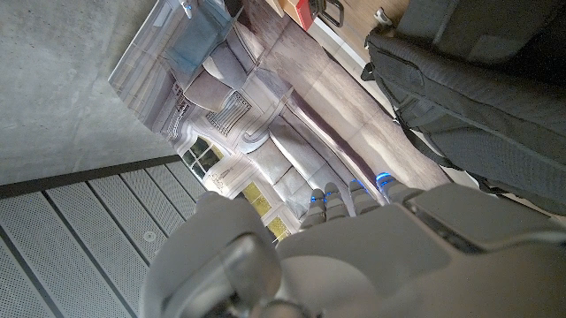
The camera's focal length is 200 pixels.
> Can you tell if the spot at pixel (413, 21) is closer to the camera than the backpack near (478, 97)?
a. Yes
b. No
b. No
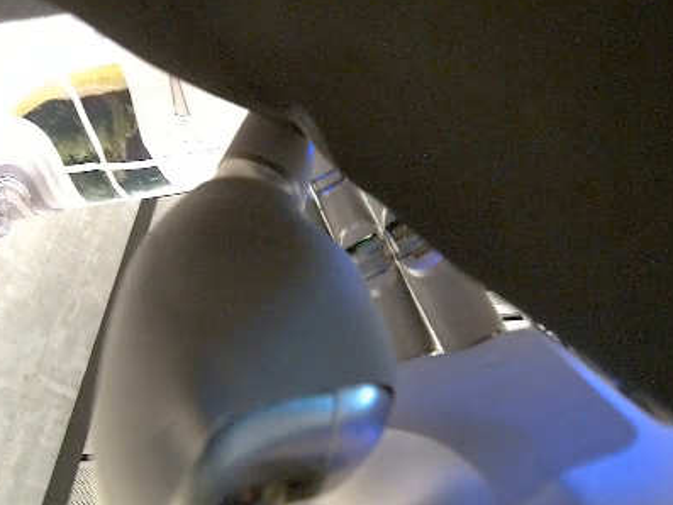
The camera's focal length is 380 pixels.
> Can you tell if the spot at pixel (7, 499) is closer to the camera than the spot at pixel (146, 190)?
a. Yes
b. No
b. No
